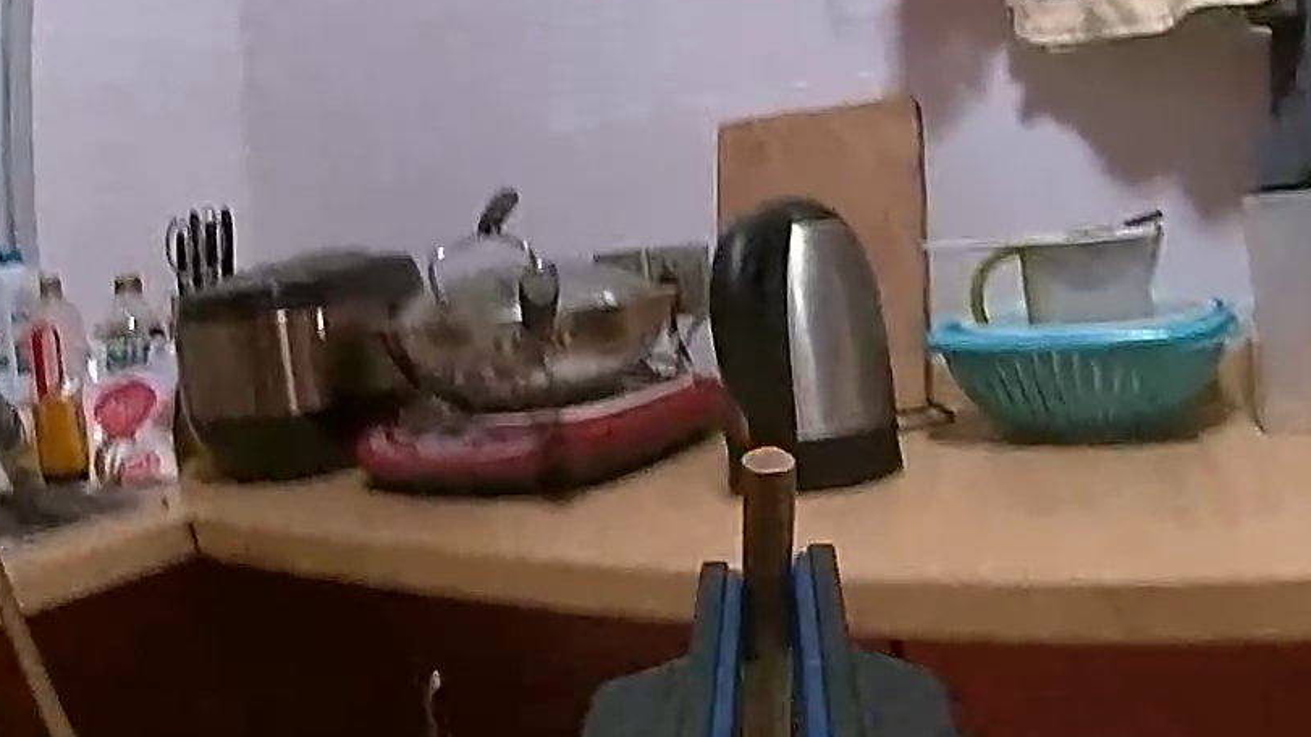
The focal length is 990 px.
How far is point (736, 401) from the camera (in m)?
0.79
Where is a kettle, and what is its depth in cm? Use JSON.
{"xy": [796, 299], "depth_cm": 76.9}
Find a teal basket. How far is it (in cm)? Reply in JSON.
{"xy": [1119, 380], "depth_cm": 79.5}
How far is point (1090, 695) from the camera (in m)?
0.55
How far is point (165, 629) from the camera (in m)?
0.83
